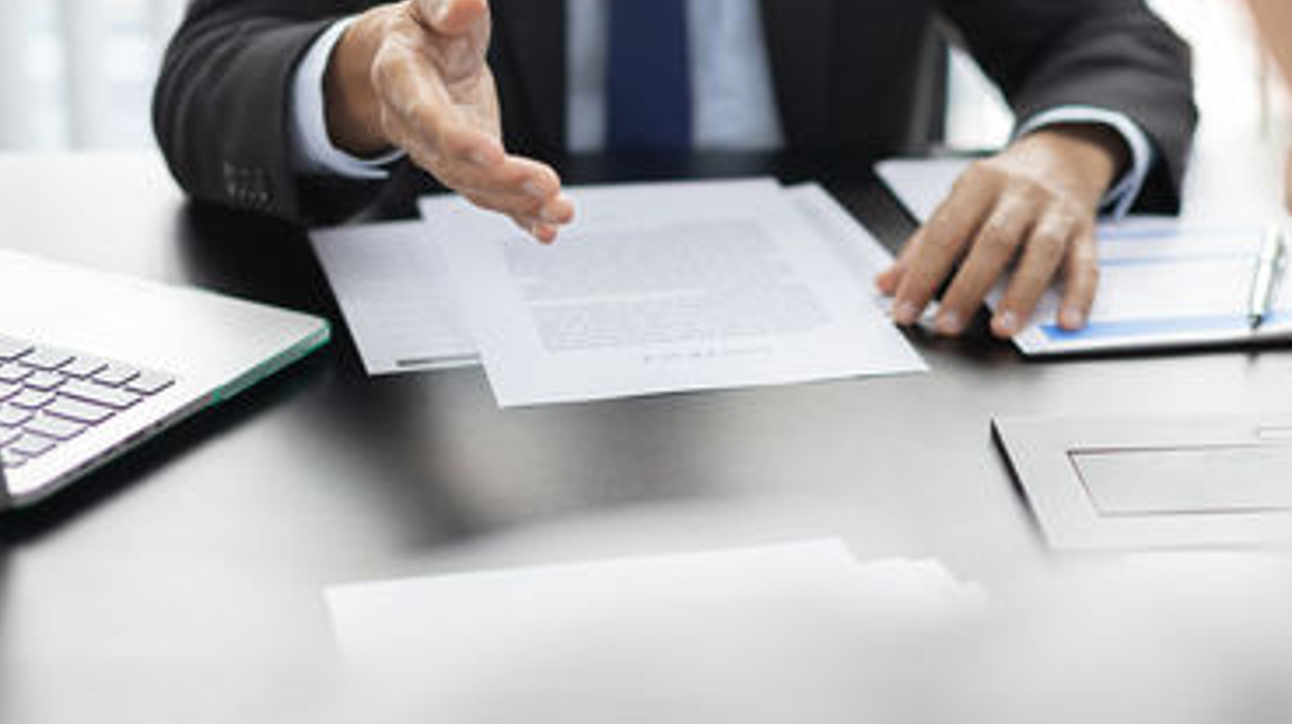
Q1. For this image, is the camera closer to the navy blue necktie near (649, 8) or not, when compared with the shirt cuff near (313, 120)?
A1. no

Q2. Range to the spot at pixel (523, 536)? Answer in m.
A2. 1.16 m

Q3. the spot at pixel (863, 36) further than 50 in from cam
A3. yes

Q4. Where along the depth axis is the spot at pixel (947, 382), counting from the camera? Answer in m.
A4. 1.32 m

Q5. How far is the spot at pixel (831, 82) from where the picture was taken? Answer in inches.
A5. 78 in

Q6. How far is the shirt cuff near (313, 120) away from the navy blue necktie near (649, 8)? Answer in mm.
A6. 405 mm

